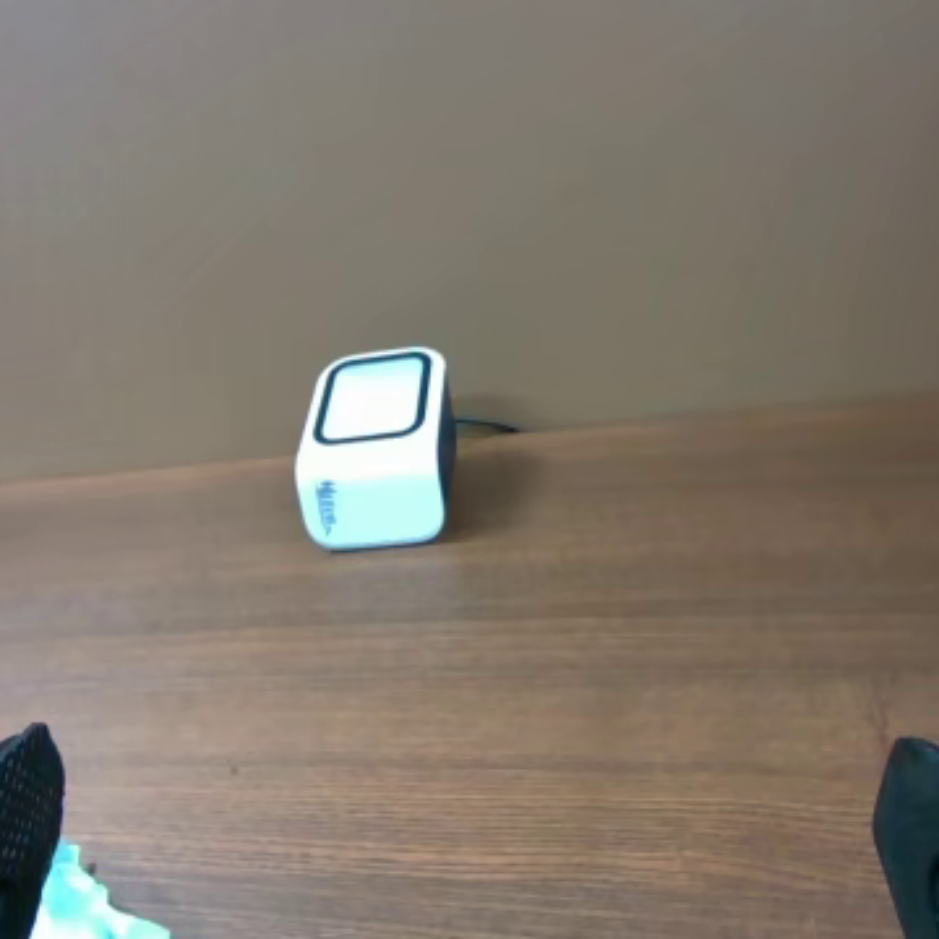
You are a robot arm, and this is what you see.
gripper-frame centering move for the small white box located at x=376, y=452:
Left: 5.8 centimetres and down: 13.0 centimetres.
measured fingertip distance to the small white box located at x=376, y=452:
41.3 centimetres.
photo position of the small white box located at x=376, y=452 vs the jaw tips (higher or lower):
Higher.
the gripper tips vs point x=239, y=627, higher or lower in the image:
Lower.
